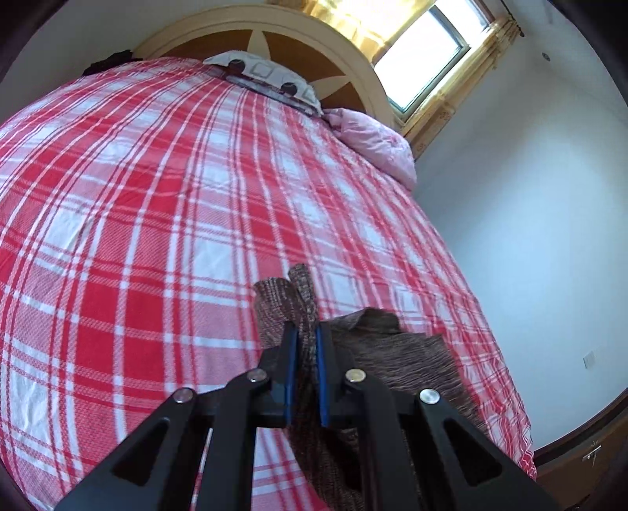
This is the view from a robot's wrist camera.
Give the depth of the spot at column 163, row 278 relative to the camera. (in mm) 181 millimetres
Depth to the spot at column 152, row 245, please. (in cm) 19.1 centimetres
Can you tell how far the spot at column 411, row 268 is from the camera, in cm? 50.6 centimetres
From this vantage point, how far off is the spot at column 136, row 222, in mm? 193 millimetres
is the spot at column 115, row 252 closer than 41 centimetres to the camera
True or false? true
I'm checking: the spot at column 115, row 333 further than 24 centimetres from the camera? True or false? false
